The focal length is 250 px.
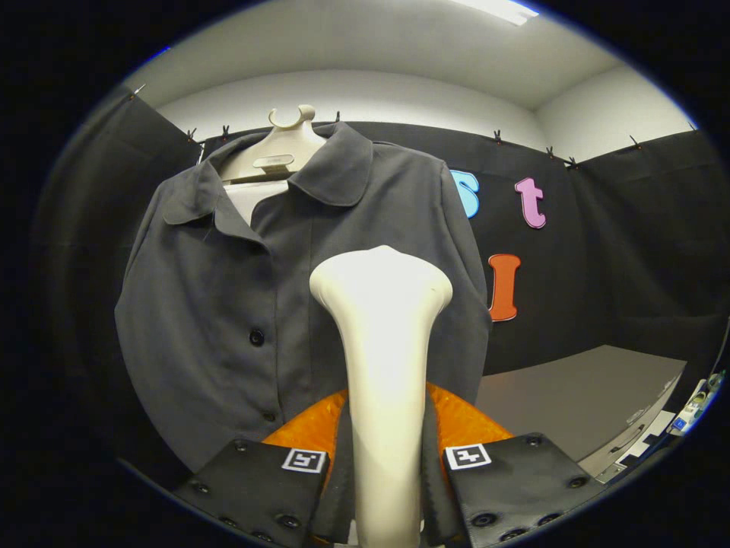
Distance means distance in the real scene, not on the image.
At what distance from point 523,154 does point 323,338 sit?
4.931 ft

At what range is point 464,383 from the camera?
0.21 meters

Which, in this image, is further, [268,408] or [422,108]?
[422,108]

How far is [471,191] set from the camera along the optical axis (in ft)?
3.30

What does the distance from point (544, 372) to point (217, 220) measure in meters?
0.68

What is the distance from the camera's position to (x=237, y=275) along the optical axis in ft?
0.76

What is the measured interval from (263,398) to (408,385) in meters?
0.19

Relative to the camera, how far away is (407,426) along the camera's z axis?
3.45 inches

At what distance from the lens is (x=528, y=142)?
1629 mm

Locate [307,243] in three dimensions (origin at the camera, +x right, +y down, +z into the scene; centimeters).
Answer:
(-5.7, -3.5, 24.0)

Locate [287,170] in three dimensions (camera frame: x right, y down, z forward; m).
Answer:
(-0.094, -0.141, 0.263)

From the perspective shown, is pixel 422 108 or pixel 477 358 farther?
pixel 422 108

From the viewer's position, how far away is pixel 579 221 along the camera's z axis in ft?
3.29

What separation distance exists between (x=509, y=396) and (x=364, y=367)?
1.385ft

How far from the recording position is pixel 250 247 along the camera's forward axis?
232mm

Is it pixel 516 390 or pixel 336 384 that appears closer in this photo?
pixel 336 384

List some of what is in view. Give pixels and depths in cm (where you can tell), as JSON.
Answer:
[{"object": "grey desk", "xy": [579, 396], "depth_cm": 27.7}, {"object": "cream garment steamer", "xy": [381, 358], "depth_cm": 10.9}, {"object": "dark grey shirt", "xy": [229, 304], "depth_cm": 22.7}, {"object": "pale hanger", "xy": [284, 144]}]

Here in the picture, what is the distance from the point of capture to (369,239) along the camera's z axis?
0.802ft
